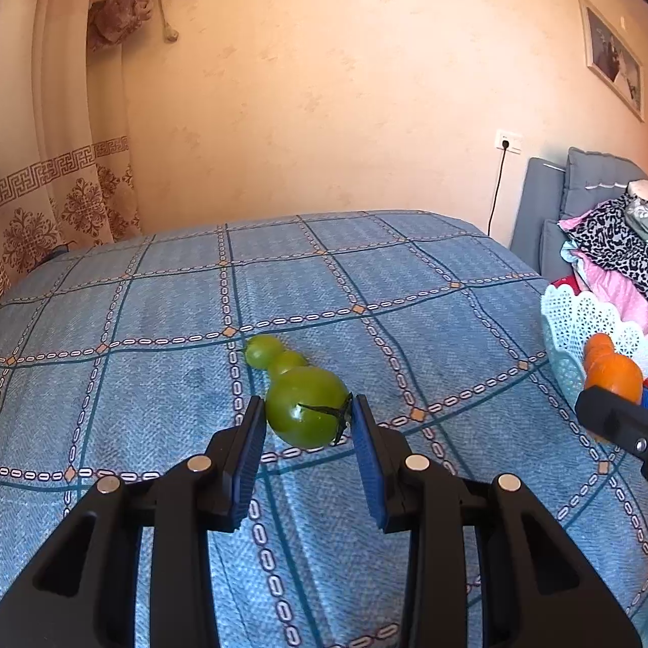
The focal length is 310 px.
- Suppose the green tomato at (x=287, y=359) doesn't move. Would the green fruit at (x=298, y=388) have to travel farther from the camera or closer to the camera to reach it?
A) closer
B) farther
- B
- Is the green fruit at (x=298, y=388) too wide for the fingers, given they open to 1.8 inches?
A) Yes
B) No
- B
